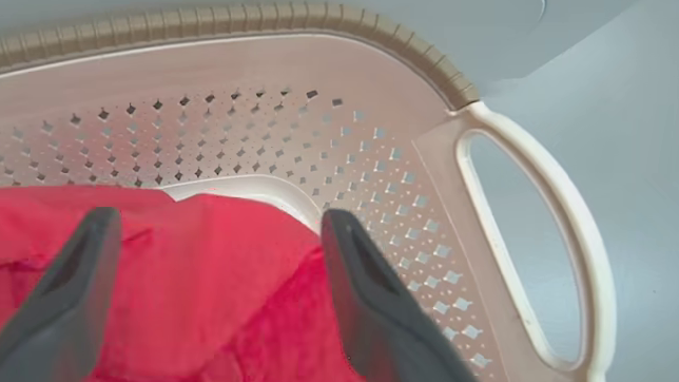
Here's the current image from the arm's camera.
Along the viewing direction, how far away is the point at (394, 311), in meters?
0.078

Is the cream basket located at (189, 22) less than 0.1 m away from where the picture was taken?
No

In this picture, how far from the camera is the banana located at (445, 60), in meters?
Can't see any banana

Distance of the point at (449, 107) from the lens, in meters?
0.205

